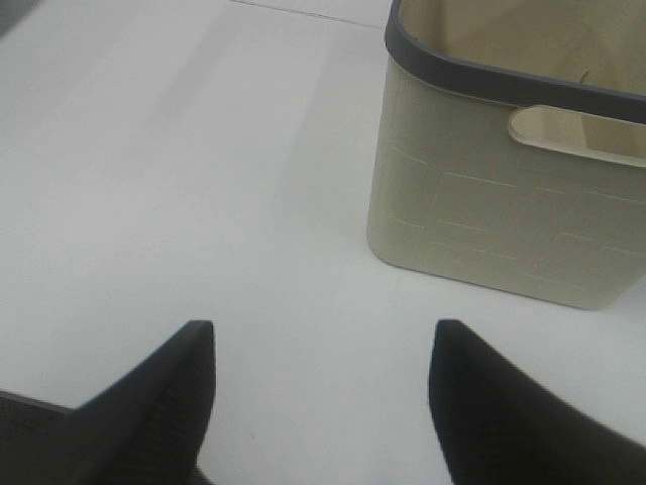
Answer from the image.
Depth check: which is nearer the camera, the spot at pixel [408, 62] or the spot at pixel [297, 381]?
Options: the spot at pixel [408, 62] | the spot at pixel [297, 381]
the spot at pixel [408, 62]

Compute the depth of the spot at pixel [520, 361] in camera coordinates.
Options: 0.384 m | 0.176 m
0.384 m

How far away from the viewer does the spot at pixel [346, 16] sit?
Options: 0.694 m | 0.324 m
0.694 m

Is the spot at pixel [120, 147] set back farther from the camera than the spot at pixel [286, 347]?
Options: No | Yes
Yes

